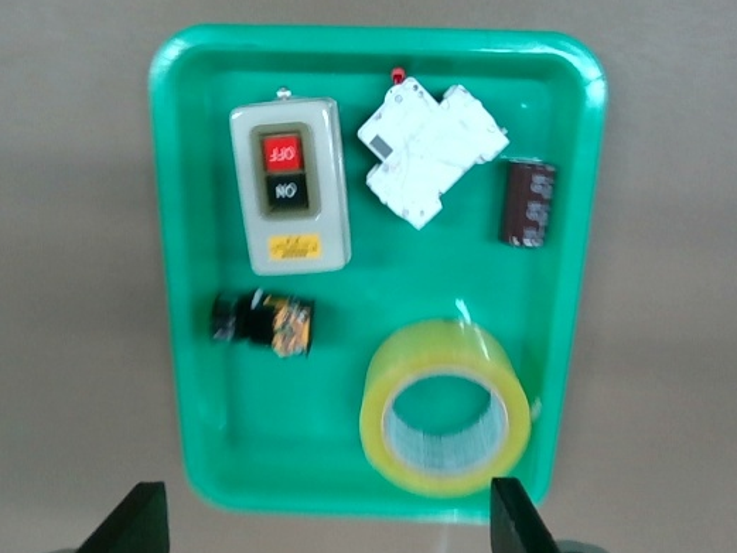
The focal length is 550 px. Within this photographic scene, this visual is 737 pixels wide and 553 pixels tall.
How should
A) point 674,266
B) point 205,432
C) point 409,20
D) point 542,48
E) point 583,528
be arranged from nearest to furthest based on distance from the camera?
point 542,48 → point 409,20 → point 674,266 → point 205,432 → point 583,528

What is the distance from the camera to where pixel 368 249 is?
0.37 meters

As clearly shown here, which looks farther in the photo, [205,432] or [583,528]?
[583,528]

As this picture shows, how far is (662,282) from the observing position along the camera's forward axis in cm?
37.1

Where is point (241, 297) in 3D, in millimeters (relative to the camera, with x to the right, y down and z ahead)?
(-86, 14, 368)

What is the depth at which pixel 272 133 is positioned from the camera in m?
0.30

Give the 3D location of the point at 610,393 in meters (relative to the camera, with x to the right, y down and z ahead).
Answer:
(0.177, 0.086, 0.398)

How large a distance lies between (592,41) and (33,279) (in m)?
0.40

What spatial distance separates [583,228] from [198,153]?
24.2cm

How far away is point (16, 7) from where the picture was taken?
33.4 centimetres

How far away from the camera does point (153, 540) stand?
139 mm

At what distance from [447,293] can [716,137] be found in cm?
19.4

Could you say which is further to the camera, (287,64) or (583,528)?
(583,528)

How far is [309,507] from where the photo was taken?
16.01 inches

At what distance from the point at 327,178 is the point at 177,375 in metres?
0.17

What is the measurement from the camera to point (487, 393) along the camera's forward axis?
40.0 cm

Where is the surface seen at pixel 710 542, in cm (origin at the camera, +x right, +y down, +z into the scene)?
(27.5, 21.3, 43.4)

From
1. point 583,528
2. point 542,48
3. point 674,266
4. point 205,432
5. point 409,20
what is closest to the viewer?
point 542,48

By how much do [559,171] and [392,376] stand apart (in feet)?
0.54

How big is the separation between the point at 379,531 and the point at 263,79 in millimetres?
354

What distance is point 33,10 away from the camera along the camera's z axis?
1.097 ft

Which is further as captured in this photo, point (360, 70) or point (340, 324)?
point (340, 324)

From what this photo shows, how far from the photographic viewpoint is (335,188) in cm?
31.1
